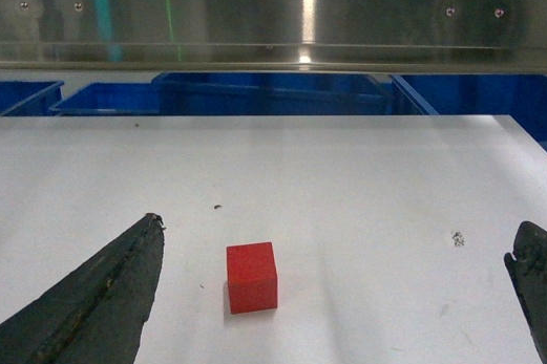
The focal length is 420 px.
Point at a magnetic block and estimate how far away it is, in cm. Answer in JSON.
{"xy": [252, 276], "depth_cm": 29.2}
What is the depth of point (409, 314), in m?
0.307
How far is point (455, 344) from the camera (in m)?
0.287
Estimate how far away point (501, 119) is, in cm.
58.7
